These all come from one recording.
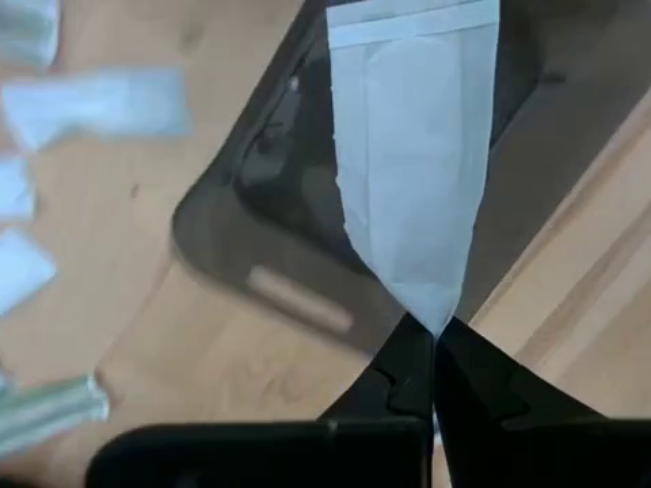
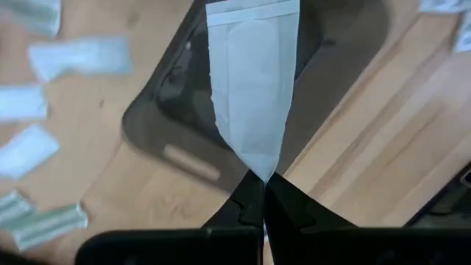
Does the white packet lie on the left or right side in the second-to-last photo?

left

